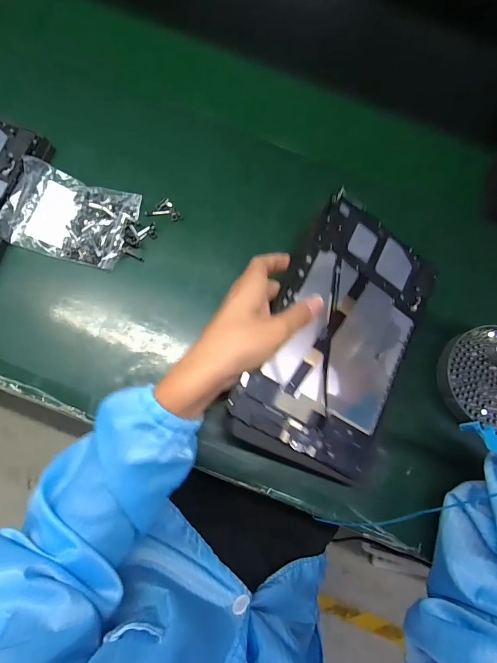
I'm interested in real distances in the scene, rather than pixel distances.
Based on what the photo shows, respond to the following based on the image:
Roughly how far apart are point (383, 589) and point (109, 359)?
1022 millimetres

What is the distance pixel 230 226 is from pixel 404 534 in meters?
0.383

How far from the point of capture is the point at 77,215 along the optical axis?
0.396 meters

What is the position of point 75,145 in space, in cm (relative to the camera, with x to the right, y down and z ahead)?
(-21.3, -22.8, 43.1)

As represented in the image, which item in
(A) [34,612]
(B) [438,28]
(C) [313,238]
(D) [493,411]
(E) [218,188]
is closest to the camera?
(A) [34,612]

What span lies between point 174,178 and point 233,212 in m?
0.089

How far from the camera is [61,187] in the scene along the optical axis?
400mm

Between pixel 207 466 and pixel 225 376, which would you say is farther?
pixel 207 466

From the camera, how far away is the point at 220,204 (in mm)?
429

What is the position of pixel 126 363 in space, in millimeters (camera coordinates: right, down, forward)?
(-133, 35, 369)

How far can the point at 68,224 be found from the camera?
394 mm

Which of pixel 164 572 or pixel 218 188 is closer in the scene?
pixel 164 572

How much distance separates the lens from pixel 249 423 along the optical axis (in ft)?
0.979

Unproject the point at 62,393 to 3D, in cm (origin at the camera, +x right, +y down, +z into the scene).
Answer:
(-19.7, 6.5, 35.5)

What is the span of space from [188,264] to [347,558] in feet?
3.289

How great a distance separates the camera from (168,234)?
41.0cm

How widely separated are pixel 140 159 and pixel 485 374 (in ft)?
1.557

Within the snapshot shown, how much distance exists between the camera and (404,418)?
378 millimetres

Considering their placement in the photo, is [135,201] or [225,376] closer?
[225,376]

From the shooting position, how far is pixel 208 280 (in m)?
0.403

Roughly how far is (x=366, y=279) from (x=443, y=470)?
21.0 centimetres

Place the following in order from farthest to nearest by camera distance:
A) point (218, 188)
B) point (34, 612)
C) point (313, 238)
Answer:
point (218, 188), point (313, 238), point (34, 612)

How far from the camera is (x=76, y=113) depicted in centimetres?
45.5
